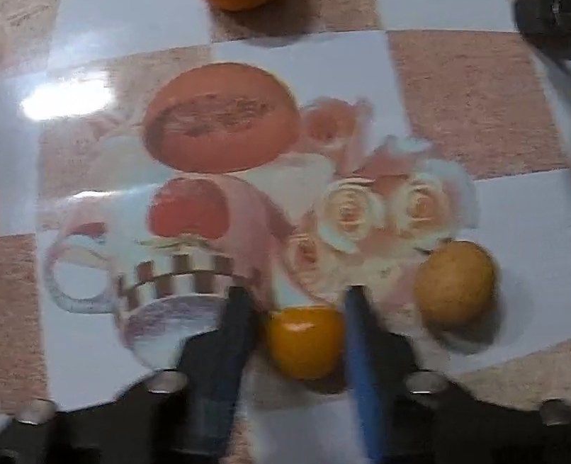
Euclidean point (235,42)–the brown kiwi at (456,282) (m): 0.11
sensor-to-checkered tablecloth at (435,86) distance (m): 0.15
the brown kiwi at (456,282) depth value (m): 0.11
the small yellow-orange tomato at (304,341) camera distance (m): 0.12
point (206,113) distance to camera (m): 0.14
Distance (the checkered tablecloth at (435,86), the small yellow-orange tomato at (304,341)) (m): 0.10
